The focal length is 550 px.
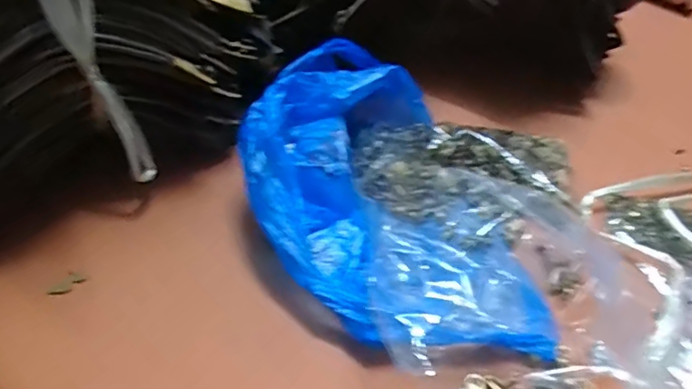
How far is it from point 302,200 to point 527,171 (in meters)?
0.164

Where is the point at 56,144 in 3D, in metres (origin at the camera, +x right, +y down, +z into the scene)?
(-0.187, -0.032, 0.356)

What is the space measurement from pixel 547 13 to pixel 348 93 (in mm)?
273

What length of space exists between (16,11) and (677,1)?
0.630 metres

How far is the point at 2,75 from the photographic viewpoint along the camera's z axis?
1.039ft

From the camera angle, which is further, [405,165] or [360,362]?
[405,165]

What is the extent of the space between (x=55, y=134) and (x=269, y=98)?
0.452 feet

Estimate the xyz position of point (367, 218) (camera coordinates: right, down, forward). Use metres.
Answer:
(0.014, 0.016, 0.357)

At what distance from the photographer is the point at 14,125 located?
1.078 feet

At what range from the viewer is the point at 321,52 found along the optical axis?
1.301 ft

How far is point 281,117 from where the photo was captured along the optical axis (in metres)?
0.368

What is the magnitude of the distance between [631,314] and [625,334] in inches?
0.57

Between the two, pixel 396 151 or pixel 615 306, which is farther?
pixel 396 151

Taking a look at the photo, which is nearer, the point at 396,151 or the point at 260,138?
the point at 260,138

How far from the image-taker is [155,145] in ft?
1.308

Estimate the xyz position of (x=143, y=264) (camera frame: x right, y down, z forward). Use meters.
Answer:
(-0.137, 0.047, 0.372)

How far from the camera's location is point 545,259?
35.4 cm

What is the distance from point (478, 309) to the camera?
32.3 centimetres

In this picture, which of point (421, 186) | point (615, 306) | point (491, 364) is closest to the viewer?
point (491, 364)

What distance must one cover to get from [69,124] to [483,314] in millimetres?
284

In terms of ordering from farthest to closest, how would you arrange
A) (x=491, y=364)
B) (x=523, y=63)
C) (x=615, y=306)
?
(x=523, y=63) > (x=615, y=306) > (x=491, y=364)

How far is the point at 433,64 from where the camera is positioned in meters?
0.568

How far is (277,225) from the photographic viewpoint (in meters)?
0.332
